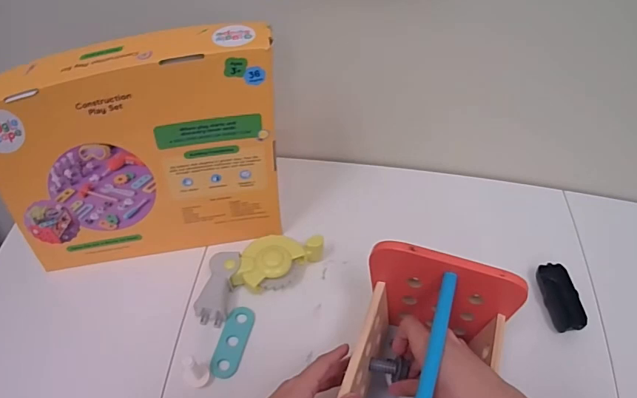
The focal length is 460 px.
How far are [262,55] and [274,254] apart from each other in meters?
0.266

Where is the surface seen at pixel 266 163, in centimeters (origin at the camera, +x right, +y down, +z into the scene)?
(-6.7, -4.6, 58.4)

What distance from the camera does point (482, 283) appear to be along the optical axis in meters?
0.456

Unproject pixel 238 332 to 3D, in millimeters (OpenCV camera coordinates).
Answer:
(-106, 170, 567)

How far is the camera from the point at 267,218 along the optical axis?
66.2cm

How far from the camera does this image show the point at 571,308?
56.8cm

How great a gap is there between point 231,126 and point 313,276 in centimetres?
23.8

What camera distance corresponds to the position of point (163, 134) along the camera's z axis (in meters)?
0.532

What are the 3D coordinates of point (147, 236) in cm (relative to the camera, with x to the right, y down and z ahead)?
(-25.5, 5.0, 64.3)

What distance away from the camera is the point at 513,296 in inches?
17.62

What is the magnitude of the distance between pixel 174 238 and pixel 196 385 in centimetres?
23.3

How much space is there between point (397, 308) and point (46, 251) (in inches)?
20.78

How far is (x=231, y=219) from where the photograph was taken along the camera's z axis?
65.2 cm

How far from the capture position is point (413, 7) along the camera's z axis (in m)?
0.557

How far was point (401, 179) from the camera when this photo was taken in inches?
28.92

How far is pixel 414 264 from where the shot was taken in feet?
1.544
